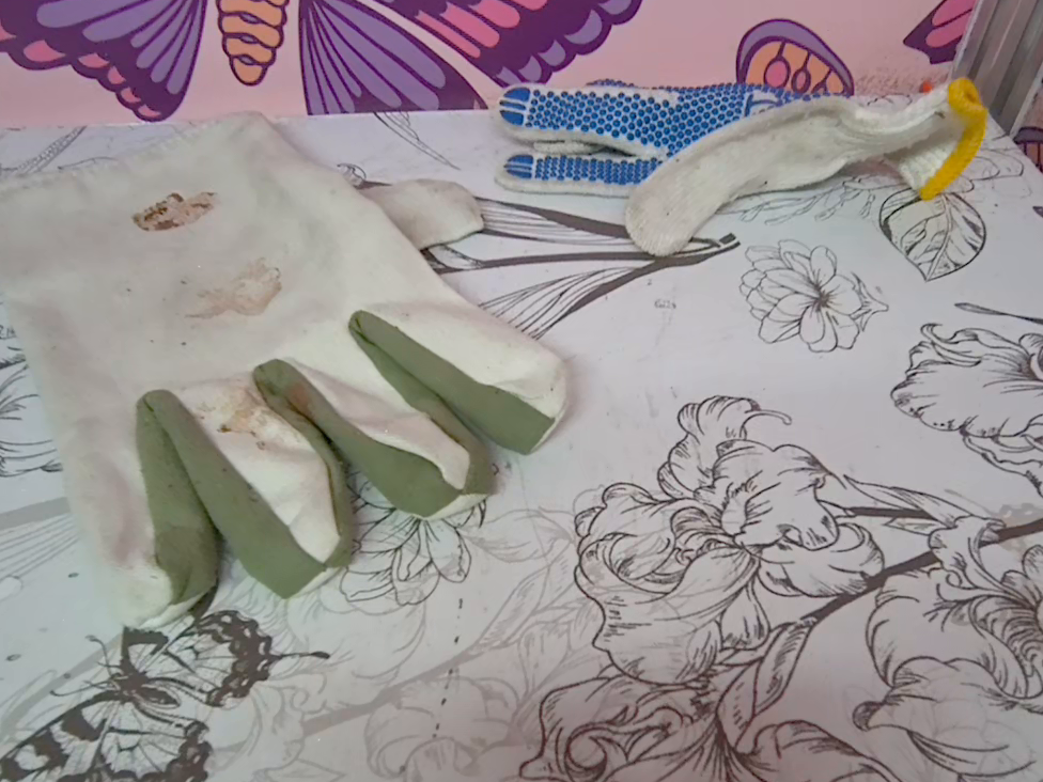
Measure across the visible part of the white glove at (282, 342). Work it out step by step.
Real size ≈ 13.8 cm
Endpoints: (49, 422), (446, 287)
Apparent size = √((446 − 49)² + (422 − 287)²) = 419 px
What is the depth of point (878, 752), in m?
0.182
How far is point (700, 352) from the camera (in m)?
0.270
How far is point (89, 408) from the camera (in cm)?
23.9
